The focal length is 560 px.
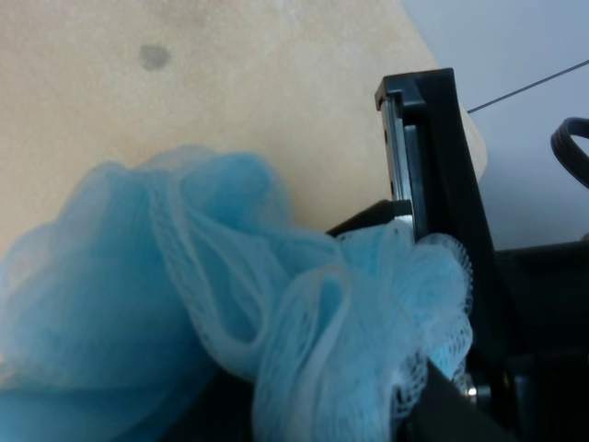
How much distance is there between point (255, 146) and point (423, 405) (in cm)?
18.1

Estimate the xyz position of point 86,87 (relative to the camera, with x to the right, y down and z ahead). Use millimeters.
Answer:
(-80, -52, 213)

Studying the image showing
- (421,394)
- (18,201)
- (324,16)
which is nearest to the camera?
(421,394)

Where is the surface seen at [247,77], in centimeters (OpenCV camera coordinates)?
(-2.3, -6.4, 24.7)

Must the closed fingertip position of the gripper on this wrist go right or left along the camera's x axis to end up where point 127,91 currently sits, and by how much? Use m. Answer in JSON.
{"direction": "left", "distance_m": 0.071}

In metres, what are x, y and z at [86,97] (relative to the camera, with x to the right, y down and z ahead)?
(-0.080, -0.048, 0.212)

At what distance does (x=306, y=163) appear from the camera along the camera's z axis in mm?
260

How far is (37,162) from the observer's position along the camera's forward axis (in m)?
0.203

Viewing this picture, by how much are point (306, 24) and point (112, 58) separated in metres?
0.093

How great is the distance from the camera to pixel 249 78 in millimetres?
247

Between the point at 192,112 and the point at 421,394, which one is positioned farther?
the point at 192,112

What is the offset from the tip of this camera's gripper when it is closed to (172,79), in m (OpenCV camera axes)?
(-0.055, -0.089, 0.105)

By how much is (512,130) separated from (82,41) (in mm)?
254

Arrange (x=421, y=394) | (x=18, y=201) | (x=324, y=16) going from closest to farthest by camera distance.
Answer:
(x=421, y=394)
(x=18, y=201)
(x=324, y=16)

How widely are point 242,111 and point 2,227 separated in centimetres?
10.5

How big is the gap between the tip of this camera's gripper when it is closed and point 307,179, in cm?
14.5

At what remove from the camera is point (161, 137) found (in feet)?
0.739

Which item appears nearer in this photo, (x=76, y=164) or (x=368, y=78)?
(x=76, y=164)

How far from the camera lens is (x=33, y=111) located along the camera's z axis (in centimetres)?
20.4

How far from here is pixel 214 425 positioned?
0.075 meters

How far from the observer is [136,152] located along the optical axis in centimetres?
22.0

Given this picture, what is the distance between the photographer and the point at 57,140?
20.7 cm

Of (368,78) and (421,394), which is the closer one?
(421,394)

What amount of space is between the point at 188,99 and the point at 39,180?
0.217 ft

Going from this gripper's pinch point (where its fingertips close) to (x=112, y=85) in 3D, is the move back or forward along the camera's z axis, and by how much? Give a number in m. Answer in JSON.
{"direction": "forward", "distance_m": 0.094}

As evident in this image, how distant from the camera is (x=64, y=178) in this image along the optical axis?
0.207 meters
